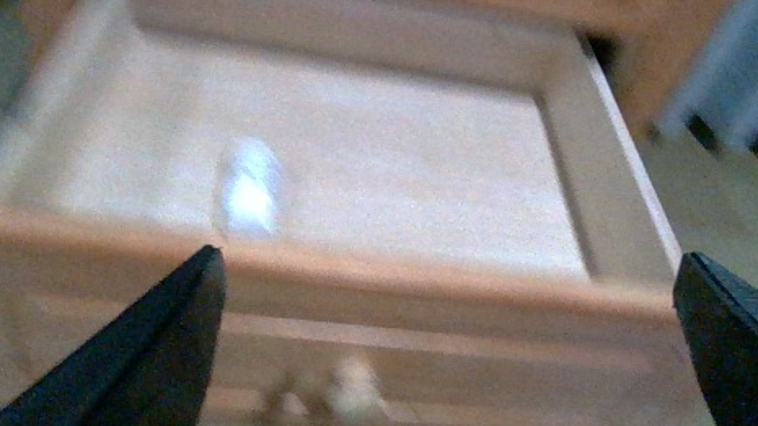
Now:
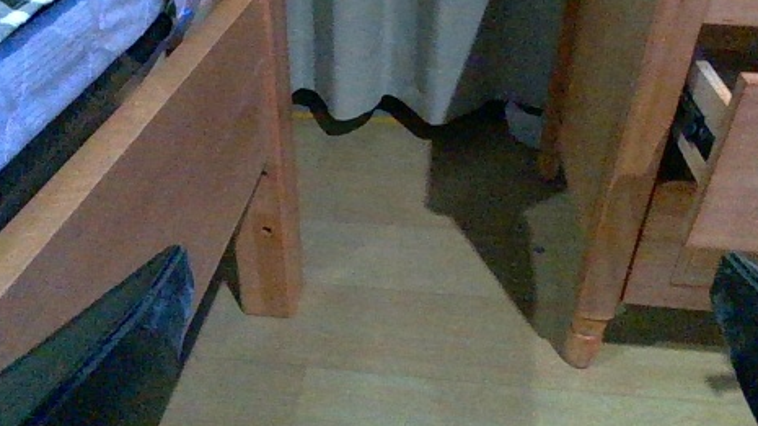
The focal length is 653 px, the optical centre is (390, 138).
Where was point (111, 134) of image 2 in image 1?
out of view
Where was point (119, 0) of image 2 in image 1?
out of view
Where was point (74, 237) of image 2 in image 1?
out of view
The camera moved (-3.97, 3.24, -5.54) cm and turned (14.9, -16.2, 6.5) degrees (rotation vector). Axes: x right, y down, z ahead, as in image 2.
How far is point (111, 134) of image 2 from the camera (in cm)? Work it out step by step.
Match in image 1: out of view, so can't triangulate
Depth ≈ 33.8 cm
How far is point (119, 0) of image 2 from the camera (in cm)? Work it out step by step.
Match in image 1: out of view, so can't triangulate
Depth ≈ 38.0 cm
